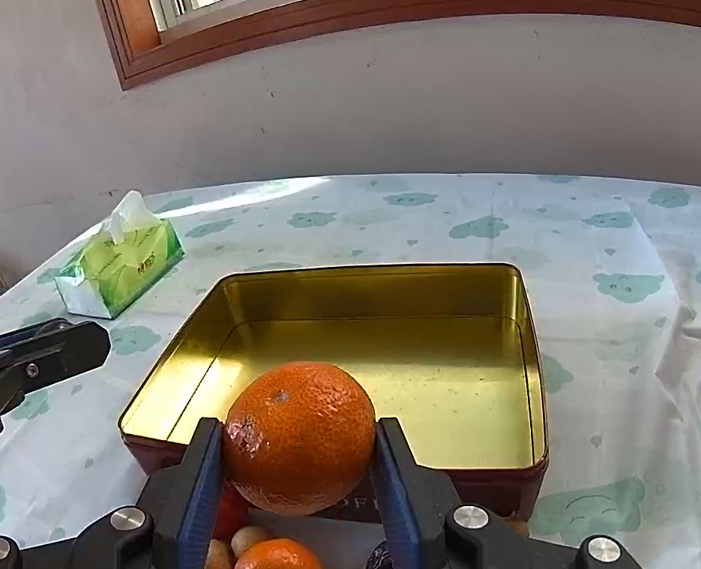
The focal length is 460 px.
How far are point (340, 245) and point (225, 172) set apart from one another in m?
0.511

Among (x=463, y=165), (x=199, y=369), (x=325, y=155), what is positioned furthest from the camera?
(x=325, y=155)

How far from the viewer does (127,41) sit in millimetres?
792

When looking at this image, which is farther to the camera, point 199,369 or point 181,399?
point 199,369

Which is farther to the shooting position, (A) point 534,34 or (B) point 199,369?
(A) point 534,34

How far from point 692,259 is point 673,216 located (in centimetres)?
9.6

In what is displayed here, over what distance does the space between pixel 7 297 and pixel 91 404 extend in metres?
0.382

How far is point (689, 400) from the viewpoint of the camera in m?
0.234

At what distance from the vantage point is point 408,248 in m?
0.461

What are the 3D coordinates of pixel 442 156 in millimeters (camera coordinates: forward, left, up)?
(720, -152, 207)

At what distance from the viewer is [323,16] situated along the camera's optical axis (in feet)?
2.138

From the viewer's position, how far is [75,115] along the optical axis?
963mm

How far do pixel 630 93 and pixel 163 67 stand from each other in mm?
834

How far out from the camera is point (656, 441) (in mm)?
210

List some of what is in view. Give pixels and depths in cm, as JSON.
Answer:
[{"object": "mandarin", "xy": [299, 436], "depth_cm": 9.9}]

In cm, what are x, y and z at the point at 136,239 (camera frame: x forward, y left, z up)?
(46.4, 23.1, 5.2)

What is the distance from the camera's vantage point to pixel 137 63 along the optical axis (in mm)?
814

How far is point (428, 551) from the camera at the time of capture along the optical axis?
6.6 centimetres
